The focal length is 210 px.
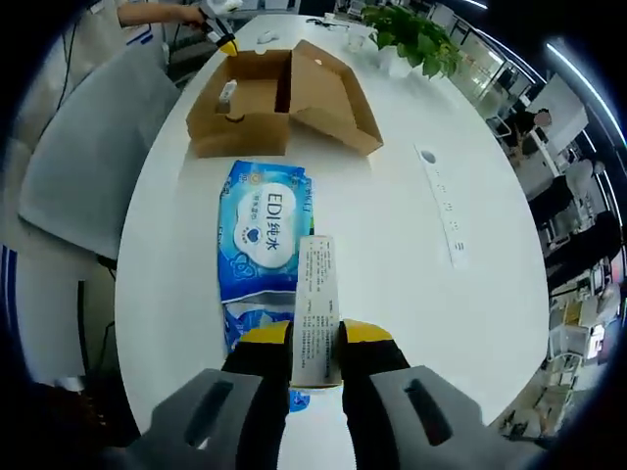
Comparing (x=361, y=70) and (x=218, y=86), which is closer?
(x=218, y=86)

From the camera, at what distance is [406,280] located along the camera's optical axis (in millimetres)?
281

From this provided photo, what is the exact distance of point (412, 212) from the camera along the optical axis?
32.9 centimetres

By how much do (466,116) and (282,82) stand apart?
746 millimetres

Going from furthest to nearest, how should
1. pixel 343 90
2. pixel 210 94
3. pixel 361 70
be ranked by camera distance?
pixel 361 70 → pixel 343 90 → pixel 210 94

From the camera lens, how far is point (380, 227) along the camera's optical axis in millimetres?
306

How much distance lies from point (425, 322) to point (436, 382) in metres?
0.27

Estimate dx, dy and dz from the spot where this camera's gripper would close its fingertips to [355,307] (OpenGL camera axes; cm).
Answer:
(4.2, -4.6, -12.9)

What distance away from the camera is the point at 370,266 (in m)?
0.28

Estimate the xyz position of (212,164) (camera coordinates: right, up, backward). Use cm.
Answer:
(-17.0, 11.1, -30.1)

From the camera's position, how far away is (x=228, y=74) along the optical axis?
361 mm

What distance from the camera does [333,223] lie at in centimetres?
29.5

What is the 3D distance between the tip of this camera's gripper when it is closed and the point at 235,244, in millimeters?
150

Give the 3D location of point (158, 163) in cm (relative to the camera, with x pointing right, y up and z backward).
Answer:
(-28.9, 12.7, -28.7)

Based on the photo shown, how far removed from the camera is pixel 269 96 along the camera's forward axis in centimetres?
38.4

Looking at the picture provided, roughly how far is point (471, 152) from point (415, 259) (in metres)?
0.47

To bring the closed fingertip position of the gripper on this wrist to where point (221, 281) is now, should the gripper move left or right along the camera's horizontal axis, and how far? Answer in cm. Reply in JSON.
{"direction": "left", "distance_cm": 11.4}

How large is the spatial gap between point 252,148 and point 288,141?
0.07 meters

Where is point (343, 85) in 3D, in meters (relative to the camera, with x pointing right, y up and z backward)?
(0.072, 0.361, -0.415)

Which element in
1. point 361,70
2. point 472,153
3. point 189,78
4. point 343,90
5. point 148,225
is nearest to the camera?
point 148,225

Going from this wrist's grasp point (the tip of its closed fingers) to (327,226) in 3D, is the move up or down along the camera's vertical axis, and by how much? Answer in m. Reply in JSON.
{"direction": "up", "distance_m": 0.062}

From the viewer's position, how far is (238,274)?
217 millimetres

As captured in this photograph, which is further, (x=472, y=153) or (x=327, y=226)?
(x=472, y=153)

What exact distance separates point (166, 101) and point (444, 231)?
2.252ft

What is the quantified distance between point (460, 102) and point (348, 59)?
1.874 feet

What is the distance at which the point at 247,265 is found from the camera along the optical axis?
8.76 inches

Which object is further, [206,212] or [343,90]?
[343,90]
